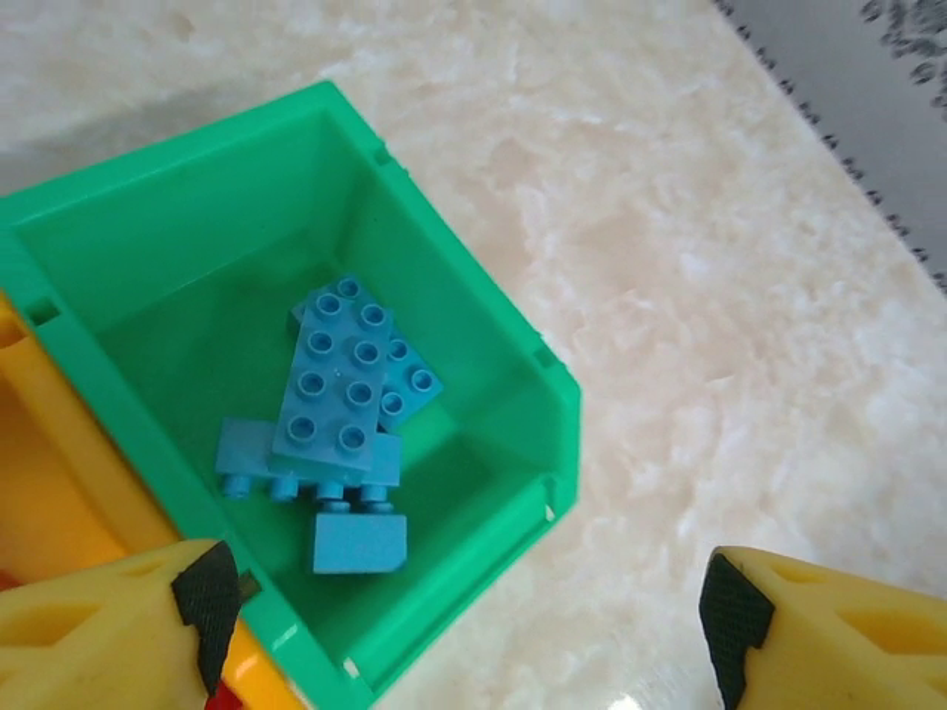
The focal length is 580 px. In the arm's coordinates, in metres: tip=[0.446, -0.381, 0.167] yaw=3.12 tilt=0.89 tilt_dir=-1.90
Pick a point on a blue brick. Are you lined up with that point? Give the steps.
Blue brick: pixel (357, 543)
Going straight down, the gripper lands at: (345, 581)
Gap right in the image ≈ 0.003 m
Gap up in the image ≈ 0.012 m
Image right, in the arm's axes = (cos(yaw), sin(yaw)) = (cos(3.12), sin(3.12)) = (-1.000, 0.022)
Image up, in the arm's axes = (-sin(yaw), cos(yaw)) = (-0.022, -1.000)
Move = gap right × image right + gap up × image up = 0.003 × (-1.000, 0.022) + 0.012 × (-0.022, -1.000) = (-0.003, -0.012) m
Goal = tip + move = (0.446, -0.381) + (-0.003, -0.012) = (0.443, -0.393) m
Length of the move = √((-0.003)² + (-0.012)²) = 0.012 m
Lined up (within 0.02 m)? 0.012 < 0.02, so yes
